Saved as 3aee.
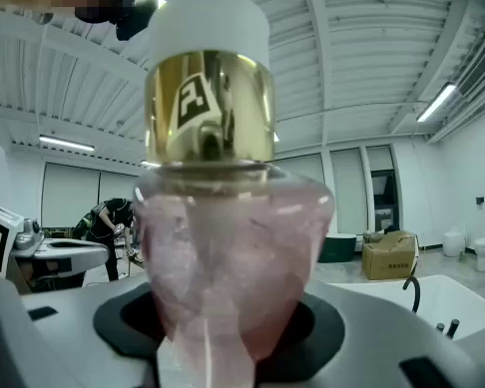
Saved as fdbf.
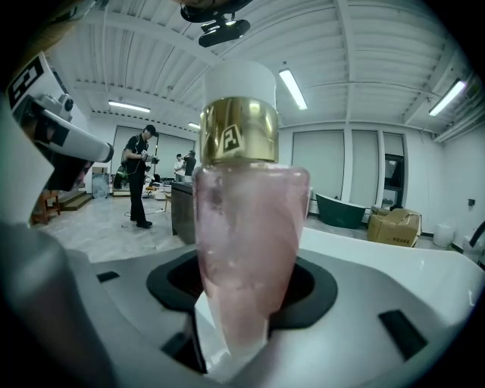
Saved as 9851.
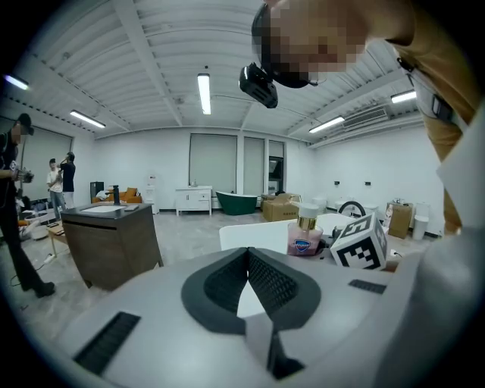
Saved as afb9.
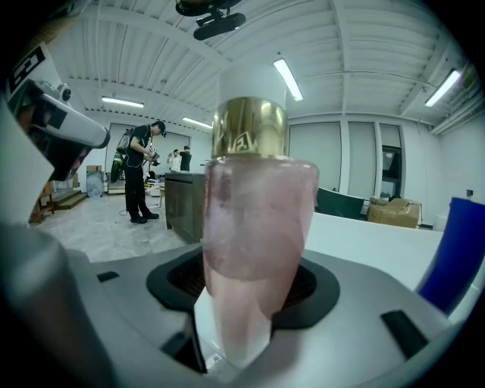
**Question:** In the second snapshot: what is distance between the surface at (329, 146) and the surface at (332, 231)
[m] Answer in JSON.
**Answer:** {"value_m": 2.30}

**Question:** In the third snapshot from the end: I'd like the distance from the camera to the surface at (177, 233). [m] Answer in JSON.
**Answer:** {"value_m": 1.38}

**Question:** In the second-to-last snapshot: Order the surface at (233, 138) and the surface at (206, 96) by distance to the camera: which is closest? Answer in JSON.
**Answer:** {"value": "surface at (206, 96)"}

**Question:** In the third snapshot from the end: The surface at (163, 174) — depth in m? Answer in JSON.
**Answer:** {"value_m": 4.48}

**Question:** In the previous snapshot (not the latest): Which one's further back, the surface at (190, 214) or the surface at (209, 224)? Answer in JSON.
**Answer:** {"value": "surface at (190, 214)"}

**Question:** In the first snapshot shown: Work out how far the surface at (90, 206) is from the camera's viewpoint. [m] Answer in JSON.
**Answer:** {"value_m": 3.32}

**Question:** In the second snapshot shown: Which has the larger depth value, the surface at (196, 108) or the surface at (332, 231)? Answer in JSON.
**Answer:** {"value": "surface at (196, 108)"}

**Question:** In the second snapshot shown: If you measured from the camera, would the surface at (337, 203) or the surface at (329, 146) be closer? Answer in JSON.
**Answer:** {"value": "surface at (337, 203)"}

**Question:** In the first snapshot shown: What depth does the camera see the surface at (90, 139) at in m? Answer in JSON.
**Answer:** {"value_m": 2.30}

